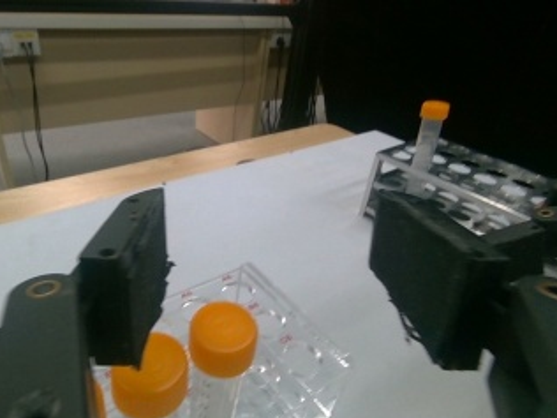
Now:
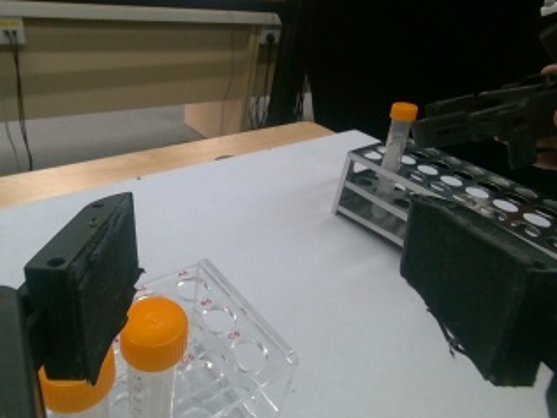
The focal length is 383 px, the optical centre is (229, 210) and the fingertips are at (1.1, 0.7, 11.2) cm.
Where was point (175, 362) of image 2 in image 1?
[246, 368]
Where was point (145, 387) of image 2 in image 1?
[214, 393]
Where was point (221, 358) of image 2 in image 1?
[267, 363]
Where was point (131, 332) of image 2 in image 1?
[201, 335]
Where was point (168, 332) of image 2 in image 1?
[239, 337]
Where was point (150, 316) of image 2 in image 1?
[220, 321]
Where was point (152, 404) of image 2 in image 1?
[217, 412]
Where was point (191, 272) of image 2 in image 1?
[234, 276]
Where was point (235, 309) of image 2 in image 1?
[283, 313]
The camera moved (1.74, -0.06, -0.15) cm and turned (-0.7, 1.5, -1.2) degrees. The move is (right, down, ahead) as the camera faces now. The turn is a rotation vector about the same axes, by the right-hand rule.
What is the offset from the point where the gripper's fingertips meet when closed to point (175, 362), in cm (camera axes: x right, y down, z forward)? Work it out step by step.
In image 1: (246, 368)
Lens distortion: small
With the camera's turn undone = (246, 368) rotated by (0.7, -1.5, 1.2) degrees = (233, 363)
Shift in x = 233 - 175 = 58 px
Pixels from centre = 233 - 229 = 4 px
Depth = (focal length * move right - pixels from centre * move ahead) / shift = (383 * 1.74 - 4 * (-0.15)) / 58 = (666.42 - (-0.6)) / 58 = 667.02 / 58 = 11.5 cm
Right of the camera = (x - centre x) * depth / focal length = (175 - 229) * 11.5 / 383 = -1.6 cm
Down from the camera = (y - centre y) * depth / focal length = (362 - 210) * 11.5 / 383 = 4.6 cm
Offset = (right, down, depth) - fingertips = (-1.6, 4.6, 11.5) - (1.1, 0.7, 11.2) = (-2.7, 3.9, 0.3) cm
Between the fingers? no
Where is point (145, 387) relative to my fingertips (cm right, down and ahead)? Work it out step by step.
In image 1: (214, 393)
Lens distortion: small
With the camera's turn undone = (214, 393) rotated by (0.7, -1.5, 1.2) degrees = (200, 387)
Shift in x = 200 - 145 = 55 px
Pixels from centre = 200 - 229 = -29 px
Depth = (focal length * move right - pixels from centre * move ahead) / shift = (383 * 1.74 - (-29) * (-0.15)) / 55 = (666.42 - 4.35) / 55 = 662.07 / 55 = 12.0 cm
Right of the camera = (x - centre x) * depth / focal length = (145 - 229) * 12.0 / 383 = -2.6 cm
Down from the camera = (y - centre y) * depth / focal length = (387 - 210) * 12.0 / 383 = 5.5 cm
Offset = (right, down, depth) - fingertips = (-2.6, 5.5, 12.0) - (1.1, 0.7, 11.2) = (-3.7, 4.8, 0.8) cm
Between the fingers? no
